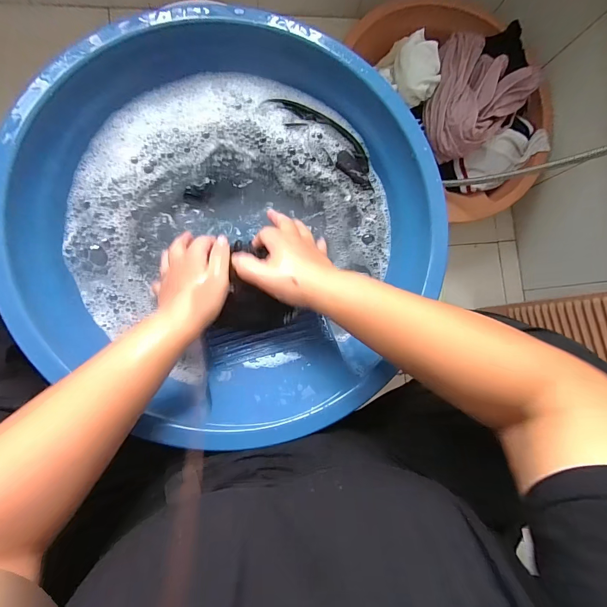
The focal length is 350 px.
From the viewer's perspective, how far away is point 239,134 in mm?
451

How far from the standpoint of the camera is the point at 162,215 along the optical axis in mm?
442

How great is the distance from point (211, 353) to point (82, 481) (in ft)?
0.57

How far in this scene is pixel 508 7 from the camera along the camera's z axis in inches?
33.04

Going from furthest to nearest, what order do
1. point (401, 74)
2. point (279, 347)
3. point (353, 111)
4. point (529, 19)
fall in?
point (529, 19) > point (401, 74) > point (353, 111) > point (279, 347)

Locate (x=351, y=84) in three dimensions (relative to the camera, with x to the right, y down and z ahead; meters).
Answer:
(0.060, -0.274, 0.432)

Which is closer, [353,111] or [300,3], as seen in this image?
[353,111]

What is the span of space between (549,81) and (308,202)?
71.4 cm

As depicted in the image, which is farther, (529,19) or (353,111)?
(529,19)

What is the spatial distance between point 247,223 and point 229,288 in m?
0.14

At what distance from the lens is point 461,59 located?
678 millimetres

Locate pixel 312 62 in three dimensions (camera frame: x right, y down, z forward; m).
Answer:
(0.012, -0.301, 0.430)

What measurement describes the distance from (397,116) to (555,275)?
646mm

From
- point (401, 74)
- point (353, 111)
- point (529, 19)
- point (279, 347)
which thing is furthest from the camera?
point (529, 19)

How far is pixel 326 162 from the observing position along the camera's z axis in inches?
18.22

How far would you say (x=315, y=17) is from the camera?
85.8 centimetres

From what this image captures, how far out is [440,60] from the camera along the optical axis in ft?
2.33

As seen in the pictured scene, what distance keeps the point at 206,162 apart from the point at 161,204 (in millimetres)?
80

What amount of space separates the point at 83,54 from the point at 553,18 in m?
0.96

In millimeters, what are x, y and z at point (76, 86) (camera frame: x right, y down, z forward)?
(-251, -239, 381)

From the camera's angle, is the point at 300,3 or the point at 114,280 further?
the point at 300,3

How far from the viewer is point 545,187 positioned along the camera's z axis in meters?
0.80

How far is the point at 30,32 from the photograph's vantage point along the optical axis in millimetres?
790
